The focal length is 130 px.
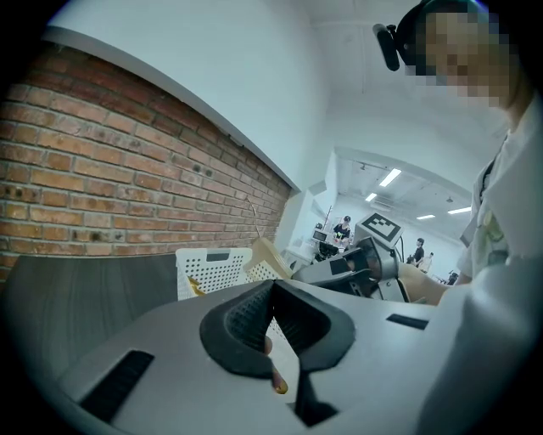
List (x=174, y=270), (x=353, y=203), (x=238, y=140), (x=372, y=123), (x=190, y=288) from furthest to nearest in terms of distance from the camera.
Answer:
(x=353, y=203) > (x=372, y=123) > (x=238, y=140) > (x=174, y=270) > (x=190, y=288)

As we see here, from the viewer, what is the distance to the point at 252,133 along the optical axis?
594 mm

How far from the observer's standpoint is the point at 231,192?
78.9cm

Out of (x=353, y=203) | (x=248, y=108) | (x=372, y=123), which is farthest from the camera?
(x=353, y=203)

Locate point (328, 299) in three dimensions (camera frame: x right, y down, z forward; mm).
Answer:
(37, 55, 73)

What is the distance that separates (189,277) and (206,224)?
19.38 inches

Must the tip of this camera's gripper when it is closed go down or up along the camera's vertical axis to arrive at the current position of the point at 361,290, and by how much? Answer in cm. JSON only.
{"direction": "down", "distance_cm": 4.7}

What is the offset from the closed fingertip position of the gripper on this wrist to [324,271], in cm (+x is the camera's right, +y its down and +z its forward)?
(5.9, 1.7, 4.2)

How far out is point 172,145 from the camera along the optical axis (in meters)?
0.416

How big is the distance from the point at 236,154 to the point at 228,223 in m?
0.458

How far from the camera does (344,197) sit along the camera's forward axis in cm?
566.0

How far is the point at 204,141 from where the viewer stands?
52.6 centimetres

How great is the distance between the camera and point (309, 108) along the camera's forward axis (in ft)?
3.322

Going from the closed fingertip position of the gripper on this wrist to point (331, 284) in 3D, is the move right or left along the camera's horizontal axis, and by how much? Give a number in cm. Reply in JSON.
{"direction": "right", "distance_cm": 6.7}

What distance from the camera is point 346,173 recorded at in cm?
395.4

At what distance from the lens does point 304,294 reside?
0.266 ft

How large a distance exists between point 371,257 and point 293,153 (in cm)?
107.9

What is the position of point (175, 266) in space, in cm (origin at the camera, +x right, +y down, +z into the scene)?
(-44.0, 22.4, 47.8)

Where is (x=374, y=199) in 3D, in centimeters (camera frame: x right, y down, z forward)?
(450.8, -78.2, 477.0)

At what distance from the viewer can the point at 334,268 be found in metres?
0.150

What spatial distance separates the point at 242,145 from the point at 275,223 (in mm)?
933

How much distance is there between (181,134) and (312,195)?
5.310ft

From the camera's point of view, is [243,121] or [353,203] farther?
[353,203]

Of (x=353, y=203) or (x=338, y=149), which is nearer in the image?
(x=338, y=149)

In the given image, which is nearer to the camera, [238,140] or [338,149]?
[238,140]

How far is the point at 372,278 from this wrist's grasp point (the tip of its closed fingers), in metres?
0.131
